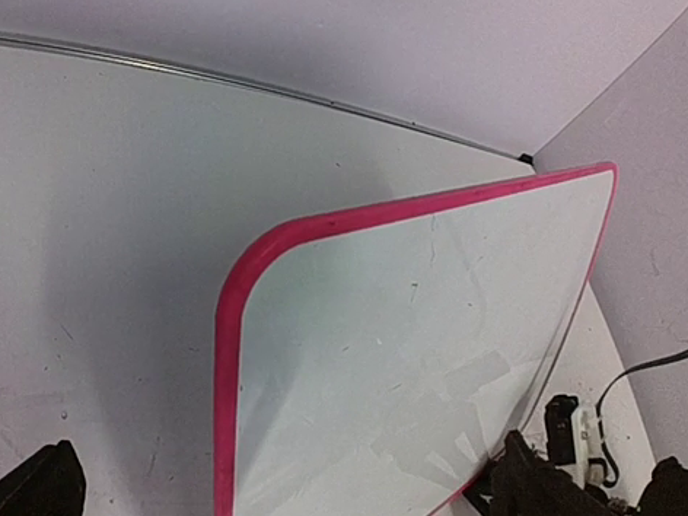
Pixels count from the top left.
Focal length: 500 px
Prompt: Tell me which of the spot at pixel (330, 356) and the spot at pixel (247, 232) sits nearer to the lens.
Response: The spot at pixel (330, 356).

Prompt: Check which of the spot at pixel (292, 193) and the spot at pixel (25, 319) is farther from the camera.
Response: The spot at pixel (292, 193).

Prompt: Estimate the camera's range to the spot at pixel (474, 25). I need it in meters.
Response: 0.599 m.

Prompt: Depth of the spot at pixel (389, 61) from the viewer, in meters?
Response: 0.627 m.

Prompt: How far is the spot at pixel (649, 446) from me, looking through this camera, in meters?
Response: 0.638 m.

